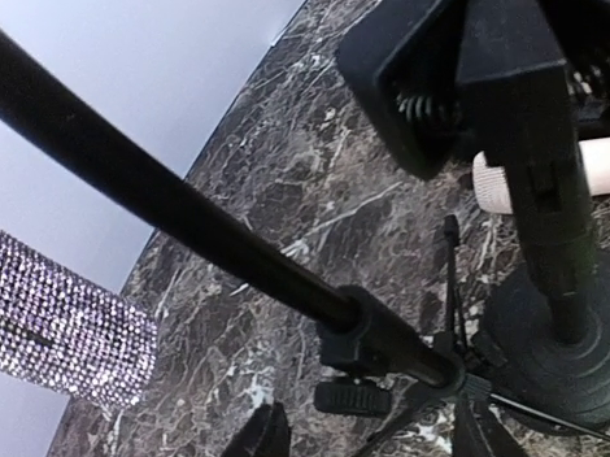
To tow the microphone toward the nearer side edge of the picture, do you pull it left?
Yes

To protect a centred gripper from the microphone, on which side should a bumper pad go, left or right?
Left

